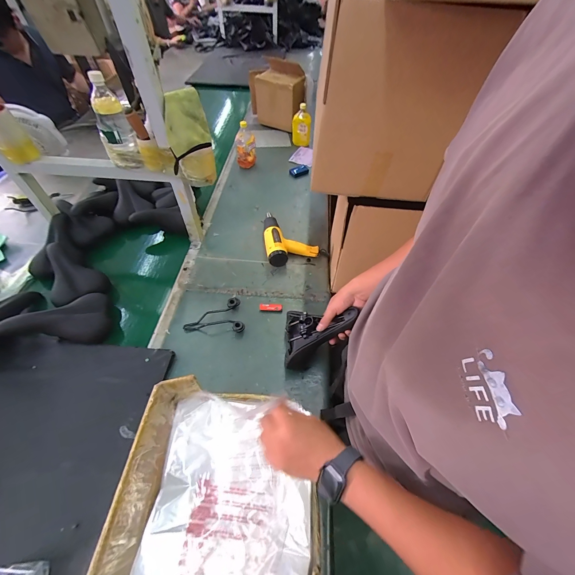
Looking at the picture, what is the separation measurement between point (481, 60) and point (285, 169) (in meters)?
0.99

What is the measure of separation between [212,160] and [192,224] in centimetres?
24.3

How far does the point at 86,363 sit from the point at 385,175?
0.94 meters

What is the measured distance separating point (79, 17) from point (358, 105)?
200.8 centimetres

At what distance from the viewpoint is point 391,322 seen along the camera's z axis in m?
0.32

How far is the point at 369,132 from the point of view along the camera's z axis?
0.59 m

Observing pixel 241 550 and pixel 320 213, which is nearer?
pixel 241 550

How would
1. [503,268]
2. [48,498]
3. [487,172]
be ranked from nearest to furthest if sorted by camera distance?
[503,268] < [487,172] < [48,498]

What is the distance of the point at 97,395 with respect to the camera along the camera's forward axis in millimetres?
707

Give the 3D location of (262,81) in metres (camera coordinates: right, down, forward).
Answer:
(-0.145, -1.200, 1.572)

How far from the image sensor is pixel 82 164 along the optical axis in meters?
0.87

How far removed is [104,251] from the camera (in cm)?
114.8

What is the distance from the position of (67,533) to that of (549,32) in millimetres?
1013

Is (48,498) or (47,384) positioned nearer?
(48,498)

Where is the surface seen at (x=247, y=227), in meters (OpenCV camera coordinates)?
(-0.166, -0.254, 1.138)

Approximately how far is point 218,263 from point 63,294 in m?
0.47

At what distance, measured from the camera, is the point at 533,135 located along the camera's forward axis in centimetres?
18.3

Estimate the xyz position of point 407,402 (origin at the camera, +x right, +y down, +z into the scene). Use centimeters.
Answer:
(11.8, 11.2, 26.5)

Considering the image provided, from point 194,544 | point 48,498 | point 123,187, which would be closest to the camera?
point 194,544

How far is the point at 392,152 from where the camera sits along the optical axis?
0.63 metres

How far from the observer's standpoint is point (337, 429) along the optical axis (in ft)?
1.93

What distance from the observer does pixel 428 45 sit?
491 mm

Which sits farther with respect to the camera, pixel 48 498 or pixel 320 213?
pixel 320 213
